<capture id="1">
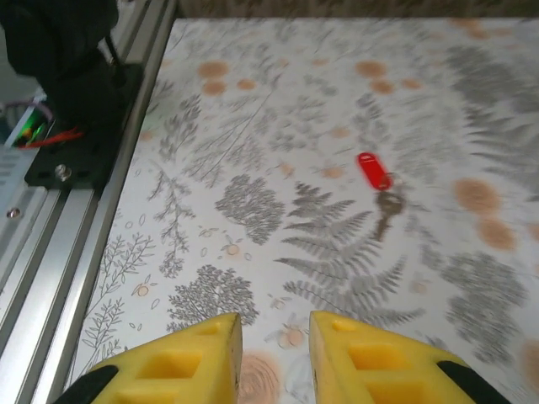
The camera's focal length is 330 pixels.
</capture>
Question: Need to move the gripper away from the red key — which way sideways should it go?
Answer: Left

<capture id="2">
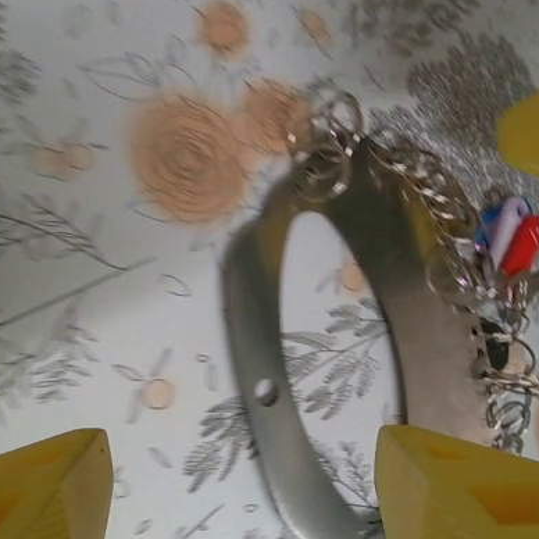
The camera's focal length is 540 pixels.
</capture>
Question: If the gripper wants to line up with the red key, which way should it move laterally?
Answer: Right

